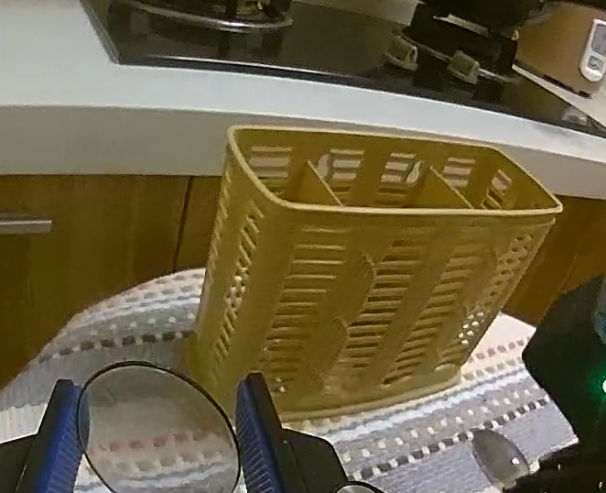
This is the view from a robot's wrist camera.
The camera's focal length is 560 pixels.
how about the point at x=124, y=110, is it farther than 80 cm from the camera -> no
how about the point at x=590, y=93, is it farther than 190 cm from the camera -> no
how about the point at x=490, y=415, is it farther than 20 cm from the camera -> yes
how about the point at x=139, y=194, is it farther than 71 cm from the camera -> no
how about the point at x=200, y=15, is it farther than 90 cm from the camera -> no
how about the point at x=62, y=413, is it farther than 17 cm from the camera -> no
